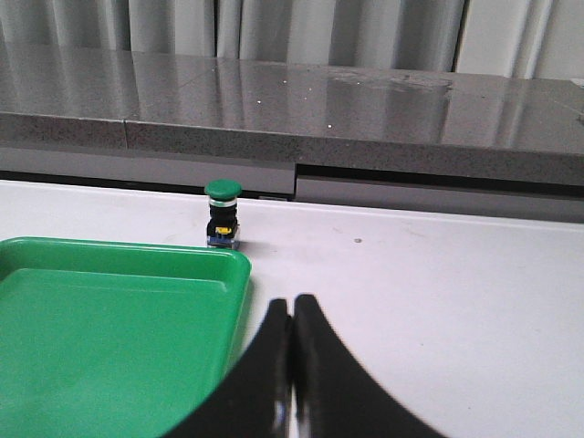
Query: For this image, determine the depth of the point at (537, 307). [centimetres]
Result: 42.5 cm
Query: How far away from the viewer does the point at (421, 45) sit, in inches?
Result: 43.8 in
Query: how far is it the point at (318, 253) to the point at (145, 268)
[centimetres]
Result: 18.2 cm
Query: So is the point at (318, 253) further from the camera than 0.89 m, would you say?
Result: no
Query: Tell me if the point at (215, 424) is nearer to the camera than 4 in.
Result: yes
